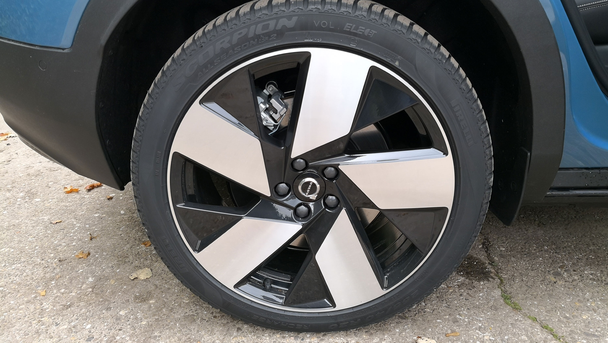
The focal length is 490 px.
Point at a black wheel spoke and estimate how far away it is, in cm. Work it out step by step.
Position in the image: (310, 270)
Edges: (306, 308), (323, 212)
Size in the image = sqrt((323 - 306)^2 + (308 - 212)^2) = 97 px
True size: about 19.7 cm
Depth = focal length * true size / size in the image = 490 * 19.7 / 97 = 99.5 cm
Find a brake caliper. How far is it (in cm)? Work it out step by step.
Position in the image: (272, 106)
Edges: (270, 81), (273, 132)
Size in the image = sqrt((273 - 270)^2 + (132 - 81)^2) = 51 px
True size: about 9.9 cm
Depth = focal length * true size / size in the image = 490 * 9.9 / 51 = 95.1 cm
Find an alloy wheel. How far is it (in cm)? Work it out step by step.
Position in the image: (310, 178)
Edges: (167, 176), (454, 183)
Size in the image = sqrt((454 - 167)^2 + (183 - 176)^2) = 287 px
True size: about 54.9 cm
Depth = focal length * true size / size in the image = 490 * 54.9 / 287 = 93.7 cm
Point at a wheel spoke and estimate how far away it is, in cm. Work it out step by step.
Position in the image: (402, 178)
Edges: (319, 162), (453, 184)
Size in the image = sqrt((453 - 319)^2 + (184 - 162)^2) = 136 px
True size: about 25.1 cm
Depth = focal length * true size / size in the image = 490 * 25.1 / 136 = 90.4 cm
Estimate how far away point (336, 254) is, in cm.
97.4
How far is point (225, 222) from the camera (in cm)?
97.1
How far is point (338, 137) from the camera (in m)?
0.90
